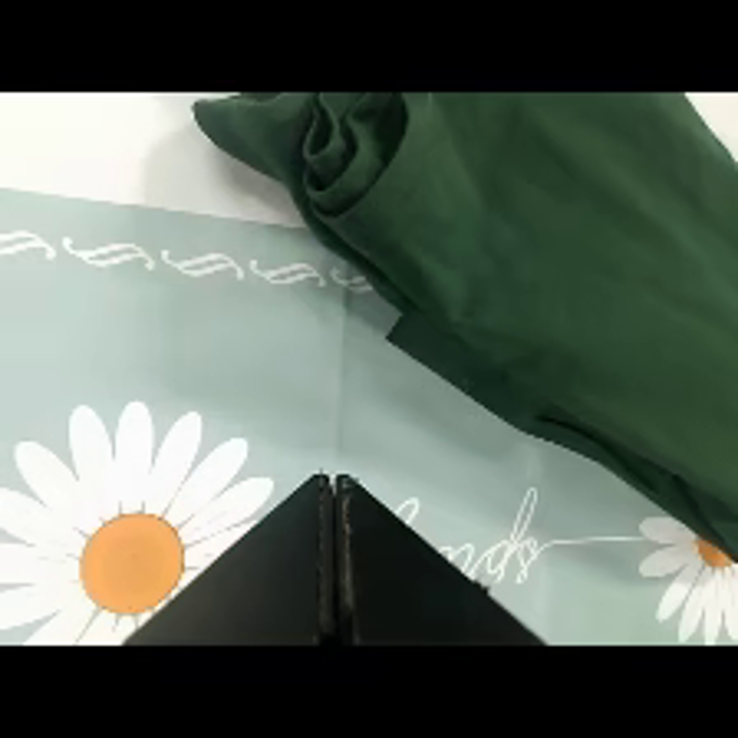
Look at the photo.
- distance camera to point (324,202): 277 mm
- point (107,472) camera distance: 284 mm
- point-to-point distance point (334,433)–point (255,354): 47 mm
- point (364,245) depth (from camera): 290 mm
